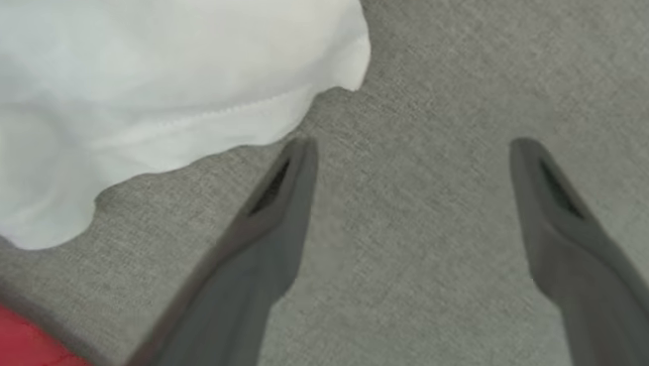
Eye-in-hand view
Distance from camera: which is greater, the surface at <497, 166> or the surface at <248, 271>?
surface at <497, 166>

Give me the depth of the surface at <116, 233>. (Unit: millimetres)
183

Give me the depth of the surface at <482, 193>. (Unit: millimetres)
185

Find the distance between the surface at <586, 74> and the camera. (Unit: millimetres)
173

How far back from the surface at <27, 86> is the surface at <350, 242> along the optical axis? (Unit: millimetres)
46

If I drew a straight line from the surface at <497, 166> to the surface at <27, 86>, how long would it be? (Unit: millimetres)
154

